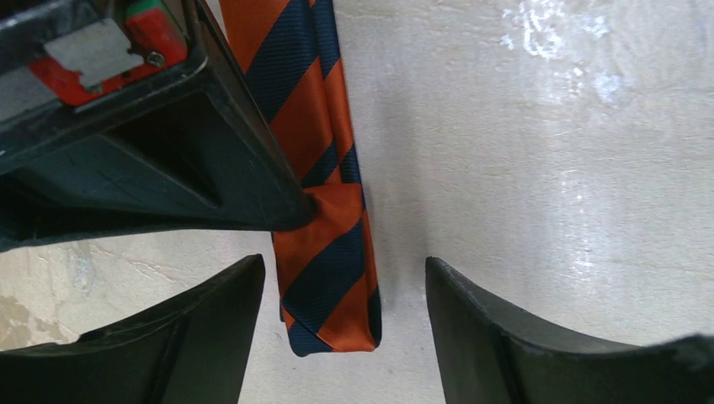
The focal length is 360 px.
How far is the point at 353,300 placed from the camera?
5.57 inches

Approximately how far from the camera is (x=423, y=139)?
0.481 feet

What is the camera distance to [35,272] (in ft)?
0.634

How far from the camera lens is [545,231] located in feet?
0.486

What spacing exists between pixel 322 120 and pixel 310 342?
3.42 inches

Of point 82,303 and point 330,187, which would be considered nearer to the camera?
point 330,187

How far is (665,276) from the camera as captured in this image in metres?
0.145

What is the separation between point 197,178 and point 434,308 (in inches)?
3.50

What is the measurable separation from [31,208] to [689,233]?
214mm

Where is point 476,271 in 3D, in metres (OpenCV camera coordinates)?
(0.050, 0.029, 0.157)

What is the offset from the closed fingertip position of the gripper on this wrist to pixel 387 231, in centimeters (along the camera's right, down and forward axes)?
(1.9, -1.2, 1.0)

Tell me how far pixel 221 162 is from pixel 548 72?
0.119m

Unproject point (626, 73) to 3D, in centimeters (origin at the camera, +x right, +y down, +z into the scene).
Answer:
(9.6, -4.7, 13.0)

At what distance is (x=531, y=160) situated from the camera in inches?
5.60

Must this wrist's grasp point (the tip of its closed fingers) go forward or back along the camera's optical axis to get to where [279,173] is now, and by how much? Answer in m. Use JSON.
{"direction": "back", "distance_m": 0.039}

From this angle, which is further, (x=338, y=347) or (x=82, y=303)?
(x=82, y=303)

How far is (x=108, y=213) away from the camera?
0.320 ft

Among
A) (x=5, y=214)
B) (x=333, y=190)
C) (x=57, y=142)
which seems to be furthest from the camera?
(x=333, y=190)

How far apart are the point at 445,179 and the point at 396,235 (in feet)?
0.104

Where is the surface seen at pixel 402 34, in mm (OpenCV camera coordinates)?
(15, -65, 139)

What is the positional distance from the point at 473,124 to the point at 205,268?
140 mm

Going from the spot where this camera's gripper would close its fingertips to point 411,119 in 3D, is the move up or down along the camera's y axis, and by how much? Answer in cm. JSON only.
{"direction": "up", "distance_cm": 5.8}

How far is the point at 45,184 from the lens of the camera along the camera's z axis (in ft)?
0.280

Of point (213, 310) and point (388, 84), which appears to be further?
point (388, 84)

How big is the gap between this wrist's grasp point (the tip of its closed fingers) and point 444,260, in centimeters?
4.4

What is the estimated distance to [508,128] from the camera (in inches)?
5.55

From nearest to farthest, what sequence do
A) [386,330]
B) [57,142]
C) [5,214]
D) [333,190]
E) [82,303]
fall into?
[57,142], [5,214], [333,190], [386,330], [82,303]
